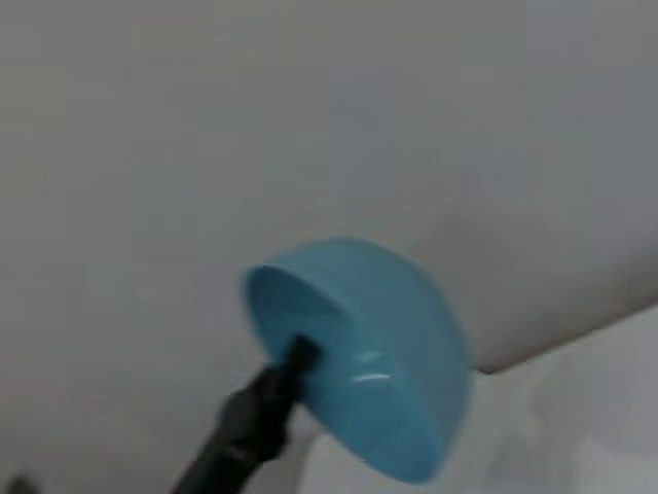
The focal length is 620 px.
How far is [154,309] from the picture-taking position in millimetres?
664

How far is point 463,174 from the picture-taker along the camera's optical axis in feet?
1.410

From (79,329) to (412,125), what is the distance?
506 millimetres

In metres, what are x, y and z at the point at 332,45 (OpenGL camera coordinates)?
(-0.002, 0.119, -0.367)

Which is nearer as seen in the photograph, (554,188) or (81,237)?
(554,188)

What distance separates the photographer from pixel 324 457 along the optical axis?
2.829ft

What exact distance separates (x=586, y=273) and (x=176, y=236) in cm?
34.4

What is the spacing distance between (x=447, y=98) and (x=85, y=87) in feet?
0.807

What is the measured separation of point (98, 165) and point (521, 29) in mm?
332

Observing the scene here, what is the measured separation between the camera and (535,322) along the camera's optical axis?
1.844 ft

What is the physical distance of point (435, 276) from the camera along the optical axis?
1.744 ft

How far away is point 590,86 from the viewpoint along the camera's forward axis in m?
0.359

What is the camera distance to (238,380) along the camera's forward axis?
777mm

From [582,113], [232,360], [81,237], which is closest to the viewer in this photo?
[582,113]

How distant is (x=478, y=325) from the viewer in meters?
0.582

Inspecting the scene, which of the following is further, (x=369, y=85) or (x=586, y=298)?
(x=586, y=298)

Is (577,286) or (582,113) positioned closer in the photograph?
(582,113)

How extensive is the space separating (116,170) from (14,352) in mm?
453

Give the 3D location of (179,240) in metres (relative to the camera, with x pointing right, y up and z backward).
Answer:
(-0.140, 0.007, -0.557)

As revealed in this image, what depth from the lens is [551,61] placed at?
350 millimetres

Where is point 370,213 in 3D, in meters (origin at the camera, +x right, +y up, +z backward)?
(0.027, 0.027, -0.480)

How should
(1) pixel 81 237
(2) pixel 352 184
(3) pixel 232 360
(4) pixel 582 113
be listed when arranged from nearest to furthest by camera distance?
(4) pixel 582 113 < (2) pixel 352 184 < (1) pixel 81 237 < (3) pixel 232 360

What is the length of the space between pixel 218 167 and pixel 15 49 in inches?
6.00
